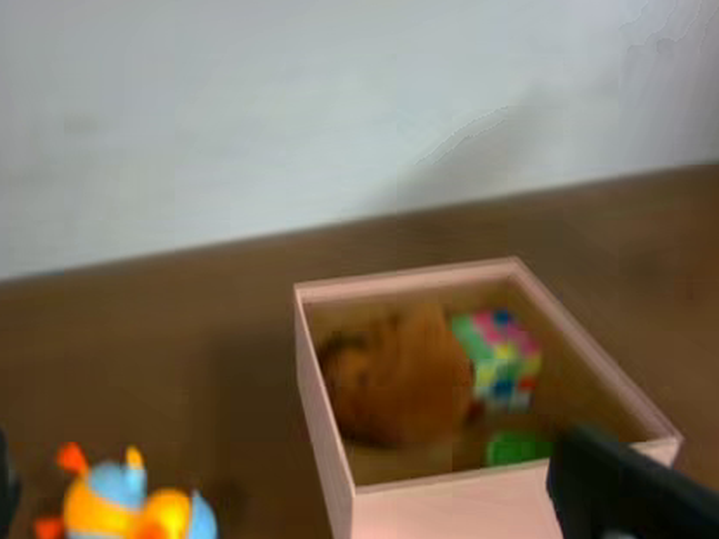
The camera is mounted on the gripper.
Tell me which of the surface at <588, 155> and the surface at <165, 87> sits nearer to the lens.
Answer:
the surface at <165, 87>
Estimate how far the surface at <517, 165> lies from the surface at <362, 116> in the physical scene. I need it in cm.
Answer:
24.3 cm
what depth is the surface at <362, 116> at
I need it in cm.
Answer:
65.9 cm
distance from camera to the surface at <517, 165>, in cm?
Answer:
78.3 cm
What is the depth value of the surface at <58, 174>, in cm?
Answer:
55.7 cm
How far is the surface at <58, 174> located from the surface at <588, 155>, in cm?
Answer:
68.6 cm
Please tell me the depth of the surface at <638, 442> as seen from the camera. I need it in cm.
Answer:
36.4 cm
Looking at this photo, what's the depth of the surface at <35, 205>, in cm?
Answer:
56.3 cm
